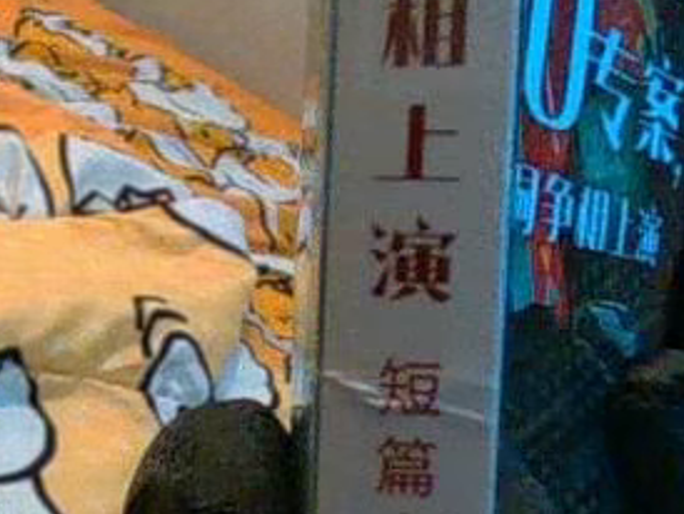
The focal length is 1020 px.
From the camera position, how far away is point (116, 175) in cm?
79.8

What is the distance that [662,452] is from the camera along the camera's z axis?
168 mm

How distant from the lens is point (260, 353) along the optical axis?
2.507ft

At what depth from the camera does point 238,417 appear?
0.087 m

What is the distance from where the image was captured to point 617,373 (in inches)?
6.57

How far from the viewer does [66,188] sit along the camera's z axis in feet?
2.462

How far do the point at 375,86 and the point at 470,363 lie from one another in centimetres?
1.8

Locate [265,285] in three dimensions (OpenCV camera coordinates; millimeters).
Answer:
(-68, 27, 910)

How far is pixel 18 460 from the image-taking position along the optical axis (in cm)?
47.2

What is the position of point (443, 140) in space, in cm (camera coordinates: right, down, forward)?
(0.6, -0.7, 6.4)

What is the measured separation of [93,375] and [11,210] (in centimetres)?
22.1

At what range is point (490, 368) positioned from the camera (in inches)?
2.44

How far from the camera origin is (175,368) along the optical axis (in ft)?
1.963

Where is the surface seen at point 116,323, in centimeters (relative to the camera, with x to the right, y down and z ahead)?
(-12.8, 3.8, 56.9)

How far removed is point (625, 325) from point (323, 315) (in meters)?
0.114

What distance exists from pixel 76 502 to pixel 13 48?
2.551 feet

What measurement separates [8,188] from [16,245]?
0.110 metres
